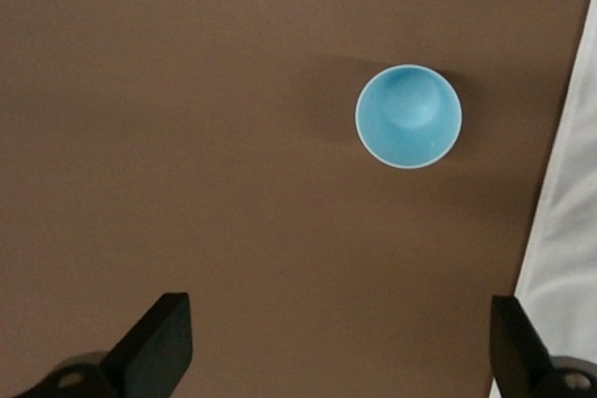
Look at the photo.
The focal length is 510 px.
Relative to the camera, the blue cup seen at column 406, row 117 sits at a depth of 439 millimeters.
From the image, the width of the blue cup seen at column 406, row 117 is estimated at 83 millimeters.
